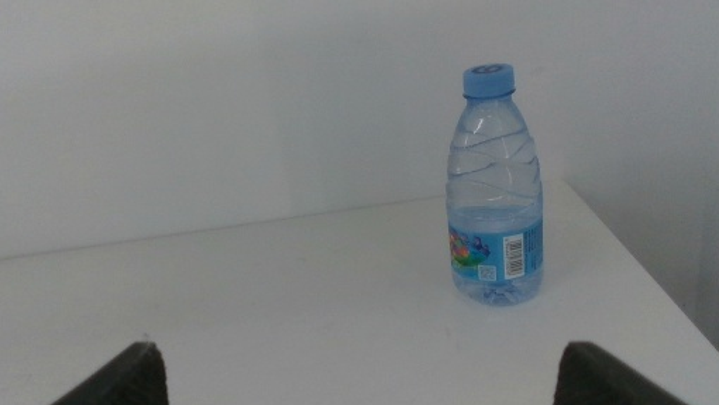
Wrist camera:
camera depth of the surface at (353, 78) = 593 millimeters.
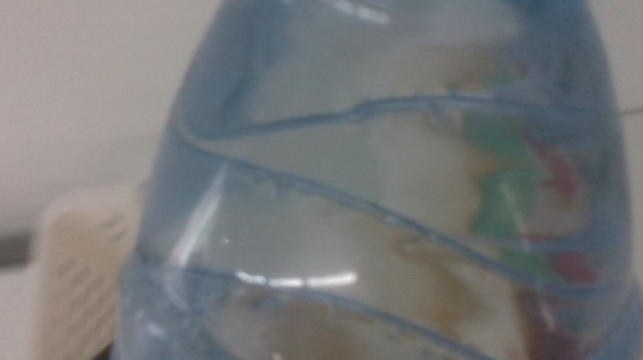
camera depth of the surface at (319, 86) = 365 millimeters.
